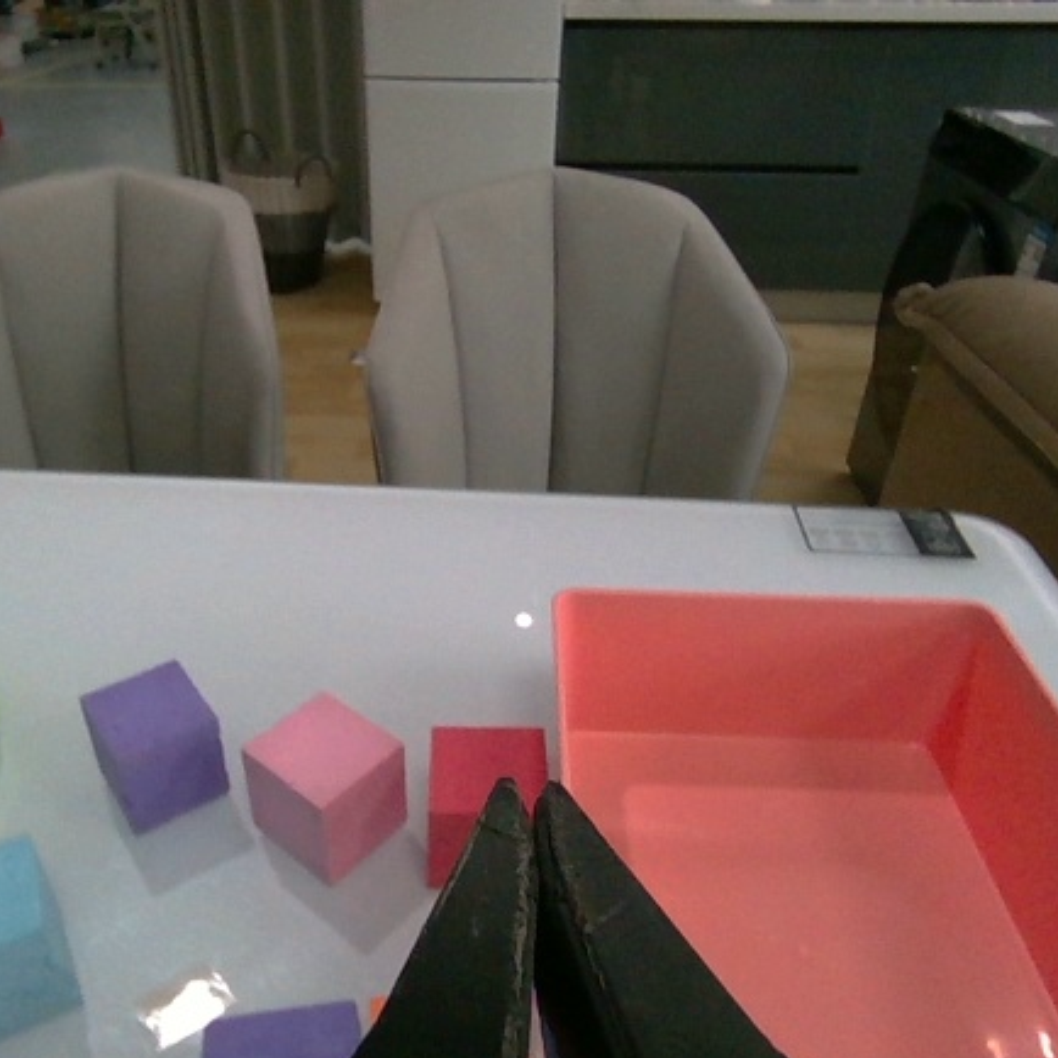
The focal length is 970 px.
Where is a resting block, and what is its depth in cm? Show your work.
Pixel: (152, 725)
Endpoints: (130, 679), (189, 810)
Size in the image = sqrt((189 - 130)^2 + (810 - 679)^2) = 144 px
True size: about 8.0 cm
Distance = focal length * true size / size in the image = 970 * 8.0 / 144 = 53.9 cm
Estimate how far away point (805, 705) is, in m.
0.580
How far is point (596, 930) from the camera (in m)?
0.076
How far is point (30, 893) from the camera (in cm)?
42.5
